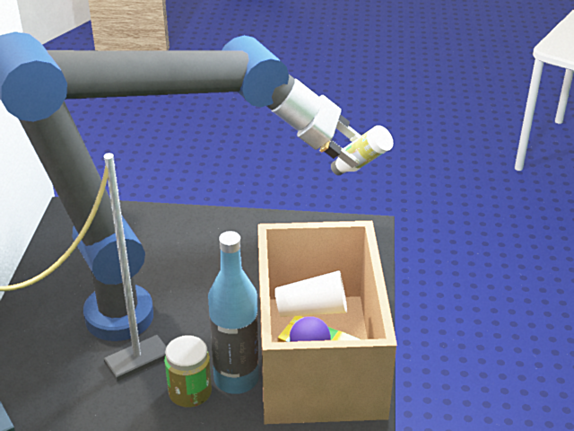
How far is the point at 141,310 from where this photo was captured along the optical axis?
159.2 centimetres

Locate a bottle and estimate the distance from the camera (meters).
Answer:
(365, 150), 1.660 meters

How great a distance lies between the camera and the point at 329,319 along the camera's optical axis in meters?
1.621

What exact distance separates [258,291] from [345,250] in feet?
0.645

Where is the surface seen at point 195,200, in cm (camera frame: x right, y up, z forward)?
(-30.6, 5.0, 302.1)

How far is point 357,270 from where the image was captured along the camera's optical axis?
1.628 metres

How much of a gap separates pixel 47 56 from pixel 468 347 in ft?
5.255

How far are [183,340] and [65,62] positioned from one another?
0.472m

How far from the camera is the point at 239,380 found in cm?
146.7

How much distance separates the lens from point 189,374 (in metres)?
1.410

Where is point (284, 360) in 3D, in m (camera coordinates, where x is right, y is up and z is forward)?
(-0.003, -0.217, 1.349)

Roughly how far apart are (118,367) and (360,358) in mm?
425

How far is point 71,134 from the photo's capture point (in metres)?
1.336

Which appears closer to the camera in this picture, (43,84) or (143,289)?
(43,84)

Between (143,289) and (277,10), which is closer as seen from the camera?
(143,289)

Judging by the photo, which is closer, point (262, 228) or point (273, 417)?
point (273, 417)

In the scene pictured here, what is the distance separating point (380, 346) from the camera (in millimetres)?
1340

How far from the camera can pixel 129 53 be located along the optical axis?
138.8 centimetres
